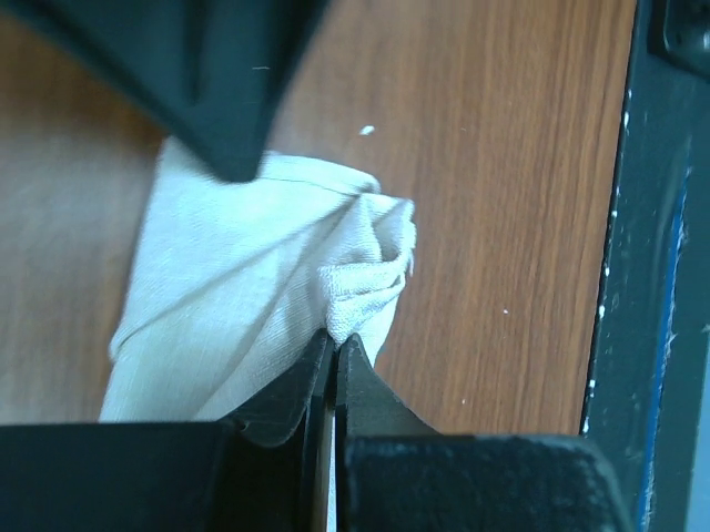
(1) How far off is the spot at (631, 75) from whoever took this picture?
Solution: 255 mm
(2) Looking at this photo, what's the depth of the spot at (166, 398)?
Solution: 140 mm
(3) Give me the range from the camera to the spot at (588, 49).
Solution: 239 mm
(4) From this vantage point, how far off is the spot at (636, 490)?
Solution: 263 mm
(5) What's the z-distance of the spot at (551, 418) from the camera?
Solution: 234 mm
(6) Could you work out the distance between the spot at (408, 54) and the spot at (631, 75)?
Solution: 159 mm
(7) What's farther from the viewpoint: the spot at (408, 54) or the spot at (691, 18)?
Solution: The spot at (691, 18)
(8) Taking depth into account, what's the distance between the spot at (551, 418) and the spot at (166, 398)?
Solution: 196 mm
